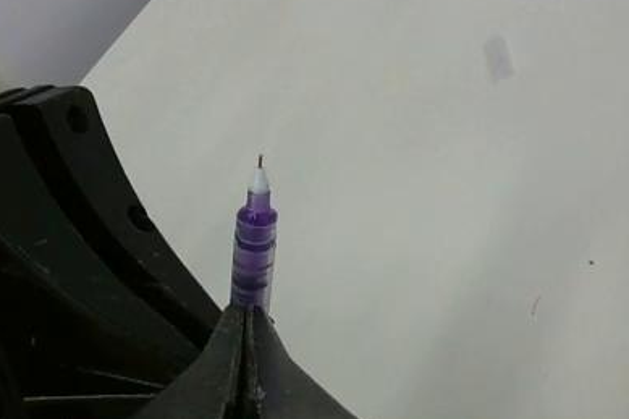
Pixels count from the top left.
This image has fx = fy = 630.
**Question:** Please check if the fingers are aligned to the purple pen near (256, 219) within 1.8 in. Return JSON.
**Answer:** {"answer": true}

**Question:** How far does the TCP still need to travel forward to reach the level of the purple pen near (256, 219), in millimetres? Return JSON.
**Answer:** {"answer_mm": 14}

